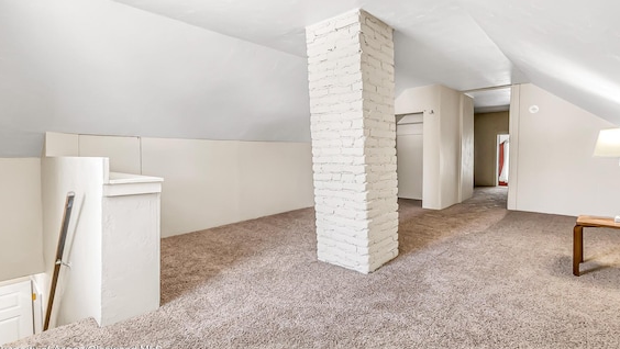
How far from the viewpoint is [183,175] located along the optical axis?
4696 mm

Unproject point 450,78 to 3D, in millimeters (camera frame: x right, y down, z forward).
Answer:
(2524, -1736, 5392)

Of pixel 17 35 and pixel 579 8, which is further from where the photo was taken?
pixel 17 35

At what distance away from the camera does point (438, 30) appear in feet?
10.6

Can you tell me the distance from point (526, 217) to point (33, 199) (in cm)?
746

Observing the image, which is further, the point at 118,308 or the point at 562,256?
the point at 562,256

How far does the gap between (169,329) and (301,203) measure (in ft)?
15.5

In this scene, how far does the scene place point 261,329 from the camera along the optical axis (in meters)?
2.06

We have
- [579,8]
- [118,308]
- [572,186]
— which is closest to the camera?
[579,8]

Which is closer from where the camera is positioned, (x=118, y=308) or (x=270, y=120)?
(x=118, y=308)

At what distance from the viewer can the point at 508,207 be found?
600cm

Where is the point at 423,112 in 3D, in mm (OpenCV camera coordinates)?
(2364, -1295, 6231)

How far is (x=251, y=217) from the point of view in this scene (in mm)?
5677

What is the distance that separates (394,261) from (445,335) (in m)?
1.32

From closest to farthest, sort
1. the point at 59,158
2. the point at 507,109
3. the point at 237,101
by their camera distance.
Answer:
the point at 59,158 < the point at 237,101 < the point at 507,109

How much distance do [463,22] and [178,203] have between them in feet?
14.4

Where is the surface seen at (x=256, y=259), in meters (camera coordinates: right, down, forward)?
(-0.61, 0.98, 3.47)

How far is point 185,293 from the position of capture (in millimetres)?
2619

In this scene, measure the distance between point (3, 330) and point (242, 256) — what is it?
14.2ft

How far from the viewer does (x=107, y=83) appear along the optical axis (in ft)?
10.6

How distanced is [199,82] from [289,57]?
1280 millimetres

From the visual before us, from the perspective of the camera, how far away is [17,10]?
7.97 feet

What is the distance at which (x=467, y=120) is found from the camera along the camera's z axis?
23.3 ft
